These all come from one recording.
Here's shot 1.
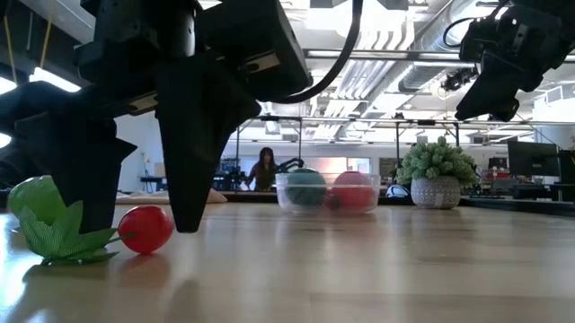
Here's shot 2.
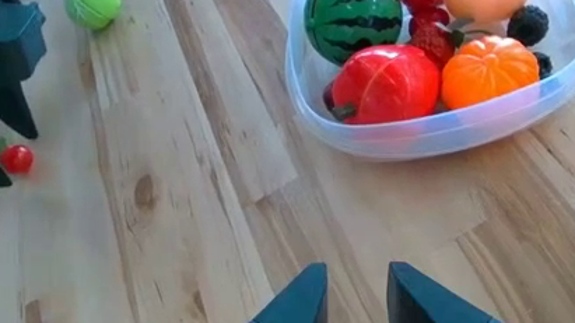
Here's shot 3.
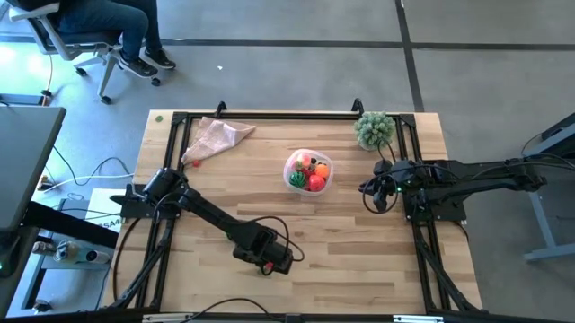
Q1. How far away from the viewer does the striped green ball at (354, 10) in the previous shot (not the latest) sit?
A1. ~28.5 centimeters

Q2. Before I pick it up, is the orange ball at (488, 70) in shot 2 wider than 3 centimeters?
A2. Yes

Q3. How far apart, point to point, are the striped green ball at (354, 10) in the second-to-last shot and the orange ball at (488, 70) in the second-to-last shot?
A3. ~9.2 centimeters

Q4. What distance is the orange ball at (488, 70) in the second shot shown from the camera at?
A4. ~25.5 centimeters

